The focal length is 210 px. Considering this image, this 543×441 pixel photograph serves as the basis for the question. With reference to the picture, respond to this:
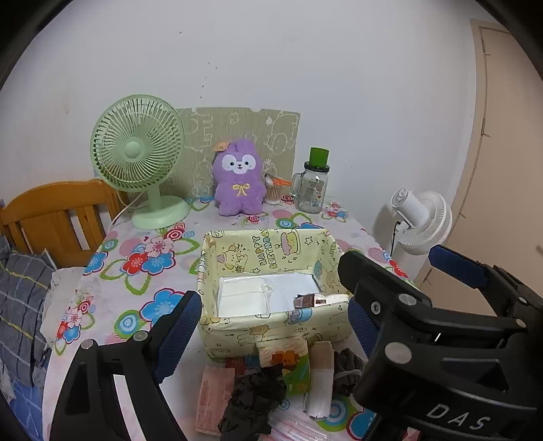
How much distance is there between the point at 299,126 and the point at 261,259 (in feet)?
1.560

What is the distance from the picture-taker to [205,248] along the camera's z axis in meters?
0.267

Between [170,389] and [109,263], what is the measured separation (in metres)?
0.303

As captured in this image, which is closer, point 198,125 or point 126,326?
point 126,326

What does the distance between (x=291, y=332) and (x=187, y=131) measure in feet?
1.915

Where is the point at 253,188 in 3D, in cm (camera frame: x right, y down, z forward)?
(-5.2, -13.0, 54.0)

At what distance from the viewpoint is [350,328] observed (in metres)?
0.246

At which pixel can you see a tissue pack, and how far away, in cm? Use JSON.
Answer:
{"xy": [288, 363], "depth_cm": 19.6}

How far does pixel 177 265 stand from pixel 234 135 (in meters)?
0.413

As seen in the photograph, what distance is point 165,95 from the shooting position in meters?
0.435

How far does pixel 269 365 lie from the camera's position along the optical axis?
0.625 feet

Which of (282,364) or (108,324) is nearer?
(282,364)

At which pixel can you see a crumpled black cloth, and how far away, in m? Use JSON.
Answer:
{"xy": [255, 397], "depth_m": 0.152}

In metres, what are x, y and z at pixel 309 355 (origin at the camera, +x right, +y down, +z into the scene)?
(0.042, 0.140, 0.218)

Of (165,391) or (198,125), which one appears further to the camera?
(198,125)

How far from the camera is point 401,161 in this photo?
74.0cm

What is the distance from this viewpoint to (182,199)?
0.573 metres

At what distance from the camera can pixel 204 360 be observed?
22.7 centimetres

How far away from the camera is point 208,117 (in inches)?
20.18

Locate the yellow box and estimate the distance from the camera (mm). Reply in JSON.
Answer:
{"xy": [272, 326], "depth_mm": 197}
